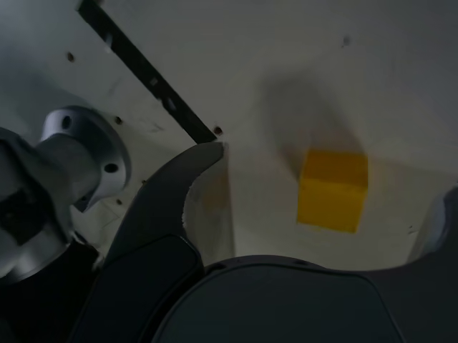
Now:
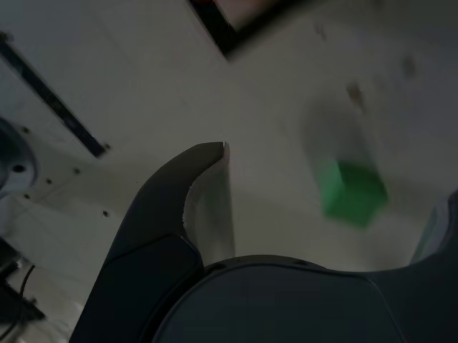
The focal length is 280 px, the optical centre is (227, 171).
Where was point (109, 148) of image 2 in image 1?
[219, 132]
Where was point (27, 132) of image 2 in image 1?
[120, 123]
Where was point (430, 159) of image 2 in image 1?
out of view
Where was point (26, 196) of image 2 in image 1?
[119, 202]
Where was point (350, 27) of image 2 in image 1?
out of view
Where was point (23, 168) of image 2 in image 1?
[116, 168]
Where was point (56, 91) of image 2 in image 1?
[154, 61]
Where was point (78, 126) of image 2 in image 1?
[180, 107]
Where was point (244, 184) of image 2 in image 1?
[432, 172]
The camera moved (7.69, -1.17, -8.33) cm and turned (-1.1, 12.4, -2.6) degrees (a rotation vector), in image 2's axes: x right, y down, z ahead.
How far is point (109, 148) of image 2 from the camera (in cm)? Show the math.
In image 1: (219, 132)
Lens distortion: small
With the camera's turn undone = (219, 132) rotated by (1.1, -12.4, 2.6) degrees = (159, 124)
Parallax in x = 159 - 109 = 50 px
Pixels from centre = 159 - 227 = -68 px
Depth = (focal length * move right - pixels from centre * move ahead) / parallax = (280 * 7.69 - (-68) * (-8.33)) / 50 = (2153.2 - 566.44) / 50 = 1586.76 / 50 = 31.7 cm
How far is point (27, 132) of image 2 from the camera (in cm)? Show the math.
In image 1: (120, 123)
Lens distortion: small
With the camera's turn undone = (120, 123) rotated by (1.1, -12.4, 2.6) degrees = (45, 105)
Parallax in y = 105 - 132 = -27 px
Pixels from centre = 105 - 171 = -66 px
Depth = (focal length * move down - pixels from centre * move ahead) / parallax = (280 * (-1.17) - (-66) * (-8.33)) / (-27) = (-327.6 - 549.78) / (-27) = -877.38 / (-27) = 32.5 cm
